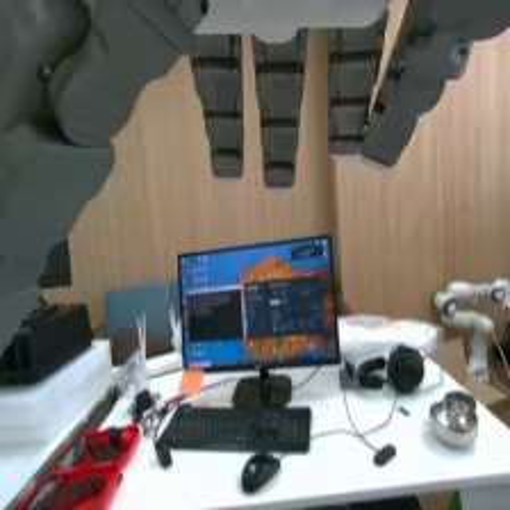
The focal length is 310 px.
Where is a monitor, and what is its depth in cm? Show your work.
Location: (258, 306)
Endpoints: (181, 310), (333, 299)
Apparent size = √((333 − 181)² + (310 − 299)²) = 152 px
Actual size ≈ 52.9 cm
Distance = focal length × actual size / apparent size = 310 × 52.9 / 152 = 107.9 cm
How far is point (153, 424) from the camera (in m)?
1.010
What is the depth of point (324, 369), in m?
1.193
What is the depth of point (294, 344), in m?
1.043
